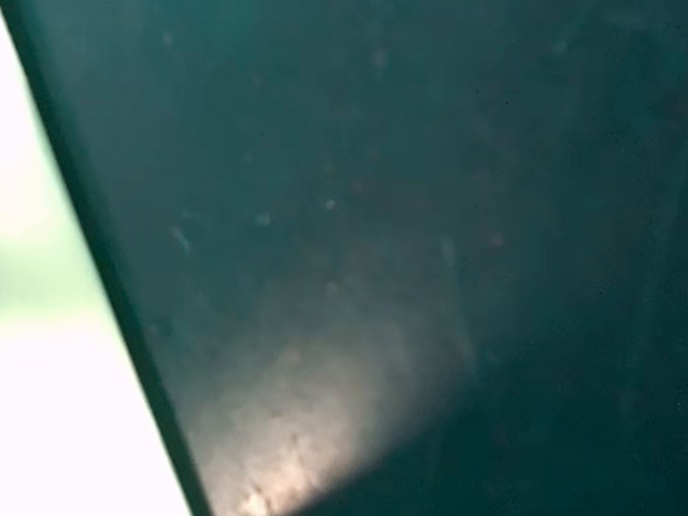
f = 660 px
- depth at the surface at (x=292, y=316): 2.9 in
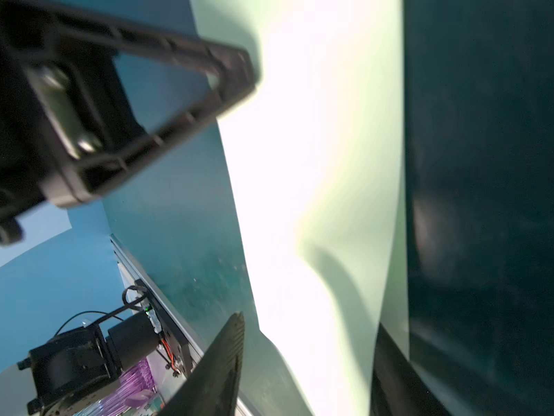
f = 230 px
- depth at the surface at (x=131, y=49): 3.3 in
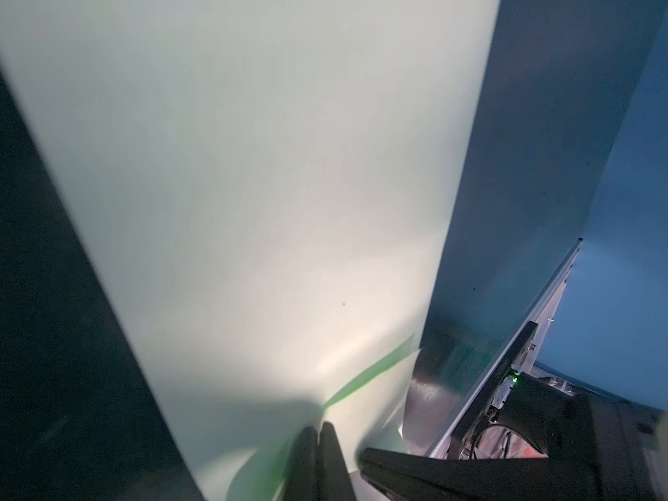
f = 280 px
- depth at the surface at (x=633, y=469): 4.0 in
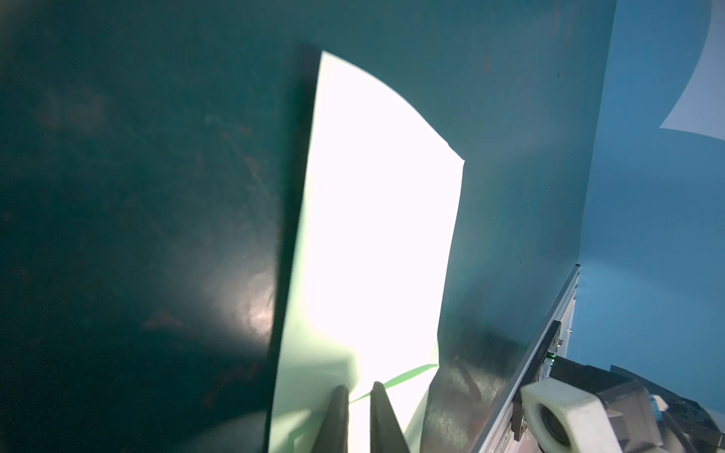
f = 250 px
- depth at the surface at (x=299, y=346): 3.1 in
